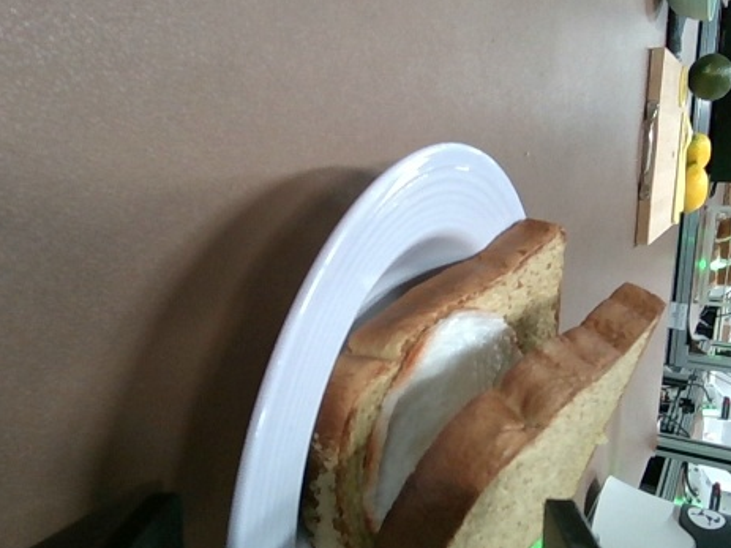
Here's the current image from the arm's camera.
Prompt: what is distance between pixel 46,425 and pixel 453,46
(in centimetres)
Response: 22.1

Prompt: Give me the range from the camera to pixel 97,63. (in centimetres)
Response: 13.2

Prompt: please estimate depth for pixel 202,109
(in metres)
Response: 0.156

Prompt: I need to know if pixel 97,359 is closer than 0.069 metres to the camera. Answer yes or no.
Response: no

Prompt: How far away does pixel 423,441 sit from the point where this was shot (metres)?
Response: 0.198

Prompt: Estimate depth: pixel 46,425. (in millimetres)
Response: 127

